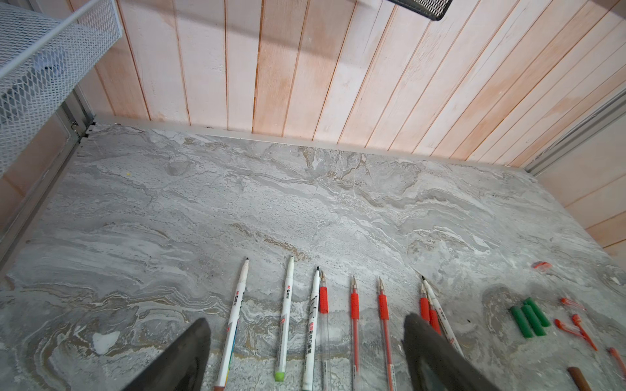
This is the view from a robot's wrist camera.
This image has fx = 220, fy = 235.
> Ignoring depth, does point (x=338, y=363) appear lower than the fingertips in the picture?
yes
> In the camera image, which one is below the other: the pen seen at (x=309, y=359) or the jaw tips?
the pen seen at (x=309, y=359)
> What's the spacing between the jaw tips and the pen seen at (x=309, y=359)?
7.2 in
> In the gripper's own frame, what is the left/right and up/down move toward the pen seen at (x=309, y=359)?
0.1 in right, then 6.5 in down
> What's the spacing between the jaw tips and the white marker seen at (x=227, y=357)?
7.1 in
